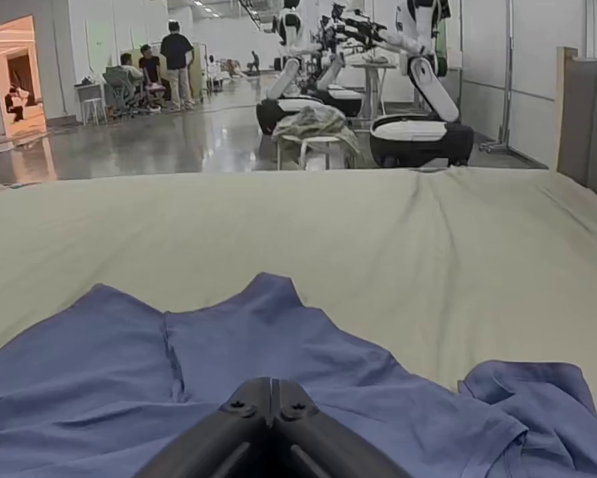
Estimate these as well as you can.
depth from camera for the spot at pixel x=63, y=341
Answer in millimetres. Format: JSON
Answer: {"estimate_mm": 382}
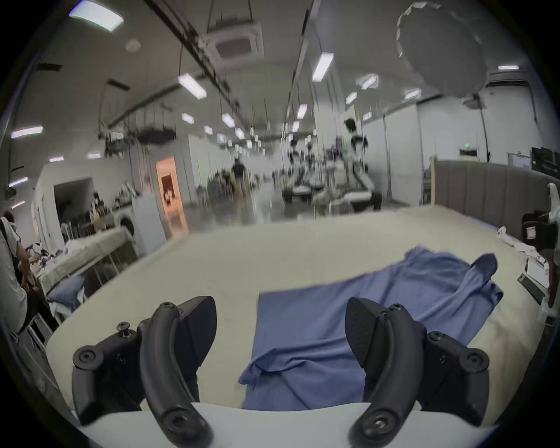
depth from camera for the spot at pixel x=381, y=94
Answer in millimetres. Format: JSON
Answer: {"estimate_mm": 5817}
